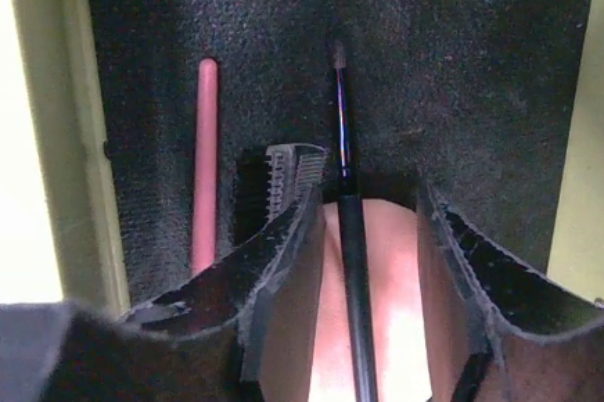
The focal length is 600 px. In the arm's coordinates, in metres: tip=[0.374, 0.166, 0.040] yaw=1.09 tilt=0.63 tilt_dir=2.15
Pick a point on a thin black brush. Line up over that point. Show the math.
Thin black brush: at (351, 225)
Spot straight below the gripper: (360, 186)
Offset right in the image ≈ -0.005 m
Offset up in the image ≈ -0.008 m
Image right, in the arm's axes = (cos(yaw), sin(yaw)) = (cos(1.09), sin(1.09)) = (0.462, 0.887)
Image up, in the arm's axes = (-sin(yaw), cos(yaw)) = (-0.887, 0.462)
Move = offset right * image right + offset up * image up = -0.005 * (0.462, 0.887) + (-0.008) * (-0.887, 0.462) = (0.005, -0.008) m
Target = tip + move = (0.374, 0.166) + (0.005, -0.008) = (0.379, 0.158) m
Length of the move = sqrt(0.005^2 + (-0.008)^2) = 0.009 m
Lined up before moving (within 0.02 m)? 0.009 < 0.02, so yes
